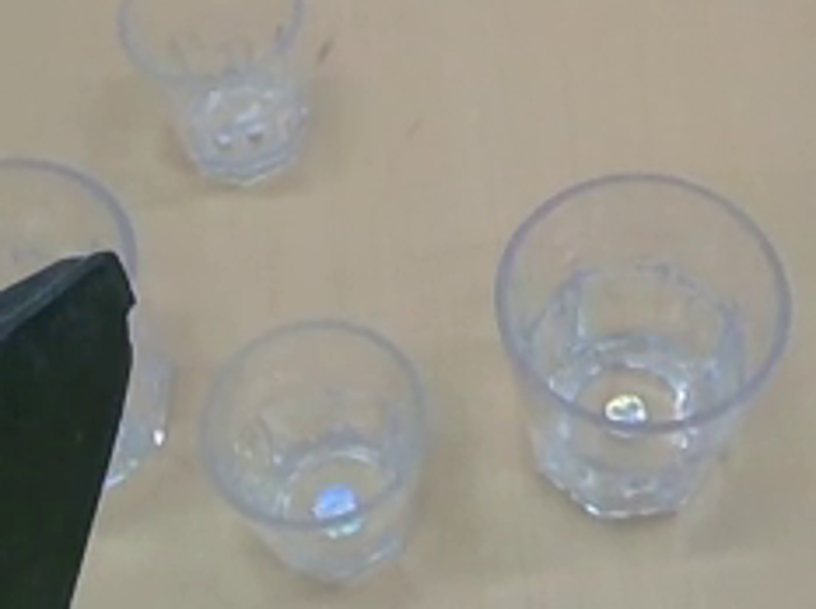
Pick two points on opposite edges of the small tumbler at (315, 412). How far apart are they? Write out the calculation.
True span: about 7.9 cm
Opposite edges: (315, 323), (315, 575)
Span in pixels = 575 - 323 = 252 px
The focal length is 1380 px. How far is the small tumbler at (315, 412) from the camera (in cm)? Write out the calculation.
Depth = focal length * true span / span in pixels = 1380 * 7.9 / 252 = 43.3 cm
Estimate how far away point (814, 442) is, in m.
0.456
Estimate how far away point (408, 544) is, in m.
0.435
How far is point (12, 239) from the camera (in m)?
0.487
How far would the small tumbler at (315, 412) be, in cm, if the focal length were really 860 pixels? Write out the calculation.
Depth = focal length * true span / span in pixels = 860 * 7.9 / 252 = 27.0 cm
